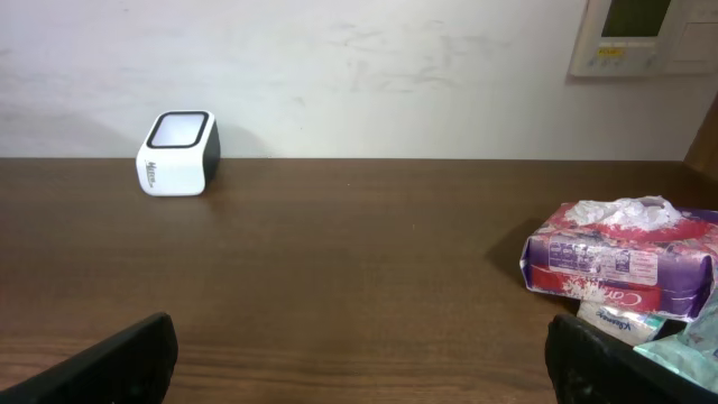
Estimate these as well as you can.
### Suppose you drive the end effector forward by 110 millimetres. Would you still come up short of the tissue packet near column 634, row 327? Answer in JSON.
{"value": true}

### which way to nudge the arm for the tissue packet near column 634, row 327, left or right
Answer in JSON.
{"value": "right"}

